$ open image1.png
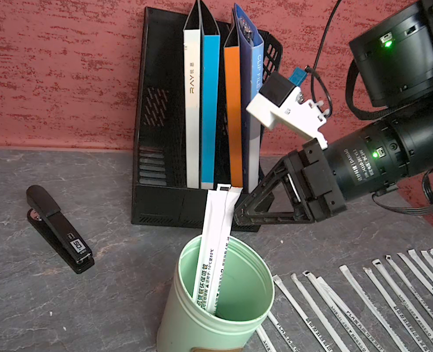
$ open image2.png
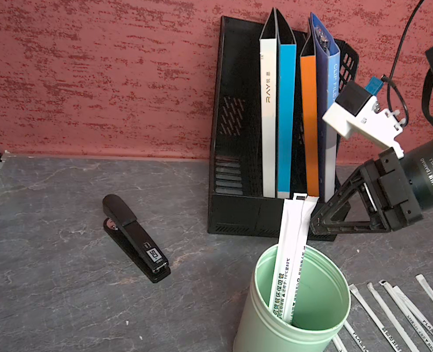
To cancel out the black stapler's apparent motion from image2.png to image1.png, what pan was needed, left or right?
Left.
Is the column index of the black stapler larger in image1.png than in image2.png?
No.
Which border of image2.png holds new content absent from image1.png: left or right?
Left.
